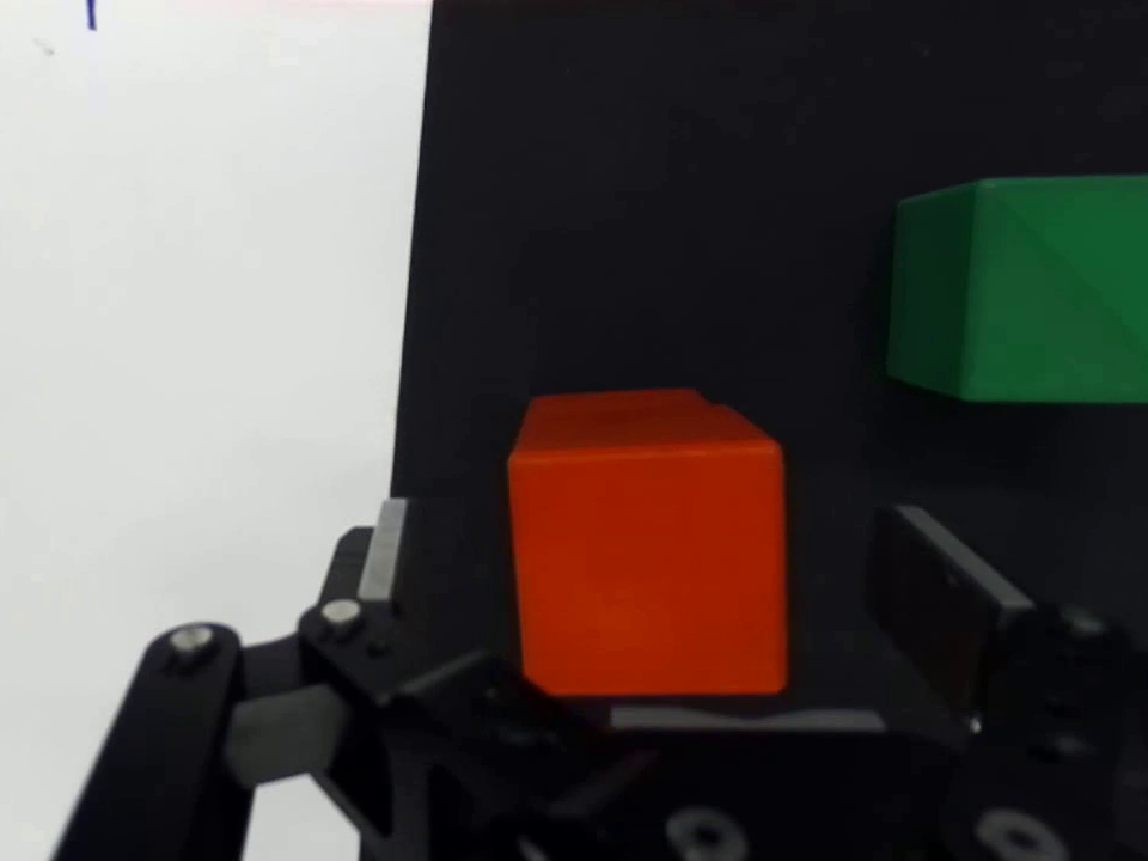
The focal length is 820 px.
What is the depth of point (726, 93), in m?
0.230
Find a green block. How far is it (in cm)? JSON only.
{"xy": [1056, 264], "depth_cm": 18.1}
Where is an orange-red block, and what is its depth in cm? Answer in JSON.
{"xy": [647, 474], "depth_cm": 15.7}
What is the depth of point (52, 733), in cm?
29.6
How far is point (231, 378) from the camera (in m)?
0.263
